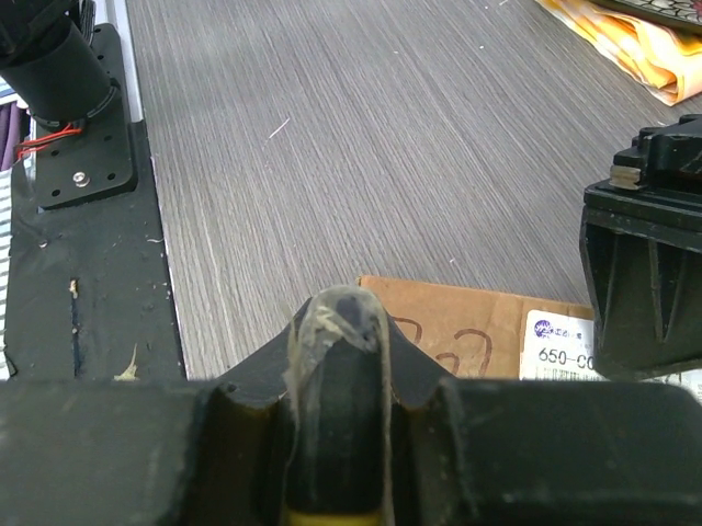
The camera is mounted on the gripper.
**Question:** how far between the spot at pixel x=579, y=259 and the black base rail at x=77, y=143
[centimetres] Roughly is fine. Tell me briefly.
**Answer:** About 37cm.

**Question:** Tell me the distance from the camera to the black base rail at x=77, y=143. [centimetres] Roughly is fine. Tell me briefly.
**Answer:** 33cm or so.

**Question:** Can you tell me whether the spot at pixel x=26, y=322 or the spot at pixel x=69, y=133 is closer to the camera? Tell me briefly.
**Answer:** The spot at pixel x=26, y=322 is closer to the camera.

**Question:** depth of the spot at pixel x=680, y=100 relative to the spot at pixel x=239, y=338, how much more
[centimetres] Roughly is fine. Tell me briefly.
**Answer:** 6cm behind.

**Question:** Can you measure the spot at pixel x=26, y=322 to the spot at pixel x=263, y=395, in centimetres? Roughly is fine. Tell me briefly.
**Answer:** Close to 27cm.

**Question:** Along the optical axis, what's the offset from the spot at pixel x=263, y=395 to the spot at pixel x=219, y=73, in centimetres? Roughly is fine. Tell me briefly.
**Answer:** My estimate is 30cm.

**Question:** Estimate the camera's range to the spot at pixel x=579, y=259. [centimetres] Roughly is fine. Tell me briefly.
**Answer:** Estimated at 27cm.

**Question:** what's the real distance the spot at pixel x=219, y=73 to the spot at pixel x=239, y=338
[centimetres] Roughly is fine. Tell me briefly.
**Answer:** I'd say 24cm.

